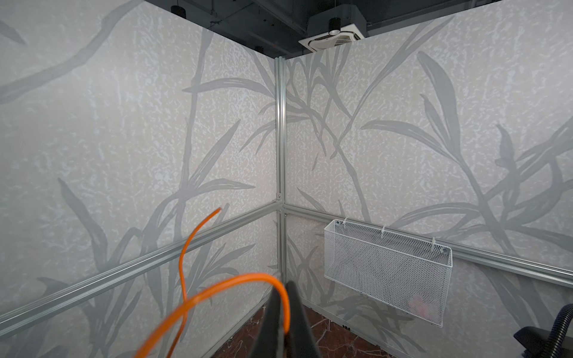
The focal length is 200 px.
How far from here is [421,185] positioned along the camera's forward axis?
1.975ft

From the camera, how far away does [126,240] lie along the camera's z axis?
47.3 cm

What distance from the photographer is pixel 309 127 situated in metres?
0.792

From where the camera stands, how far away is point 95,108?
40.1 cm

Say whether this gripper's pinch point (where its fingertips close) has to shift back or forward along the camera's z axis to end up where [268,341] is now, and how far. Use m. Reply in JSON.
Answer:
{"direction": "back", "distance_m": 0.033}

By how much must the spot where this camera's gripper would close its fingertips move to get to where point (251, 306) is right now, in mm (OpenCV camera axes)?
(-144, 456, 751)

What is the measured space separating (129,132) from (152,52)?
181mm

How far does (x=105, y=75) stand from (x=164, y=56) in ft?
0.449

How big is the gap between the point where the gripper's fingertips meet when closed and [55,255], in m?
0.531

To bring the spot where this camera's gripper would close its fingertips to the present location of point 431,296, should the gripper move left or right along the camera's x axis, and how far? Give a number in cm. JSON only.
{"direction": "right", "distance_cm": 39.0}

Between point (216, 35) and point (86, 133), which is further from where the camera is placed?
point (216, 35)

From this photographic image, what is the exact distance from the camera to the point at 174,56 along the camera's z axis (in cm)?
50.4

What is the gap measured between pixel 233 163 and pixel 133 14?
415 mm

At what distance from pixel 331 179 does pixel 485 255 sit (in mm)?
461

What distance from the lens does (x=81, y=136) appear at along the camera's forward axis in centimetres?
39.2

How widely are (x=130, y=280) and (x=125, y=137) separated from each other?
32.0cm

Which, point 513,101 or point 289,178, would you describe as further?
point 289,178

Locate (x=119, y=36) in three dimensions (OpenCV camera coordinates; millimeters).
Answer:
(-345, -275, 416)

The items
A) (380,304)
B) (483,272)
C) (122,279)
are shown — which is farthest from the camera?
(380,304)

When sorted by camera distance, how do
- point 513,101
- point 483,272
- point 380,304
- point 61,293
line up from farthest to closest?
point 380,304 → point 483,272 → point 513,101 → point 61,293

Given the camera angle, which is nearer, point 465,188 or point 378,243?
point 465,188

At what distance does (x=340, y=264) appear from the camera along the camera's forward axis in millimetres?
701

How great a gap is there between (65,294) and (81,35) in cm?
45.5

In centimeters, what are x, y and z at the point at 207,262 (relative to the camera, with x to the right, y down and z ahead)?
(-25.7, 25.9, 65.9)

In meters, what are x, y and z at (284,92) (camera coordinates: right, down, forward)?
(-0.002, -0.329, 0.828)

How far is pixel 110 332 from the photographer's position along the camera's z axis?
0.466 metres

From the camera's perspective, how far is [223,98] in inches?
25.02
